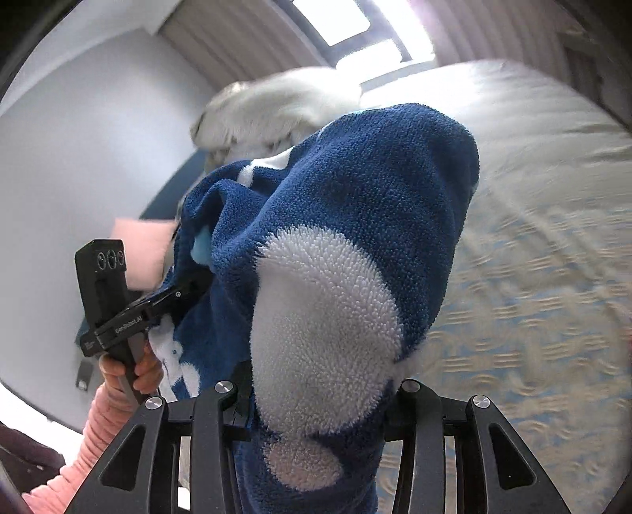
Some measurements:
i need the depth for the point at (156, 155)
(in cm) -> Depth: 114 centimeters.
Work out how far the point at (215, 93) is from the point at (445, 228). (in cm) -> Looks like 214 centimeters.
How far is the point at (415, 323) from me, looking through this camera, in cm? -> 7 centimeters.
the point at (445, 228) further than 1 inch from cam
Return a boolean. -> true
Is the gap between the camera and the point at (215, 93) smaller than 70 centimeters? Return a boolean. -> false
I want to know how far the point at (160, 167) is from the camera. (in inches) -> I'd say 46 inches.
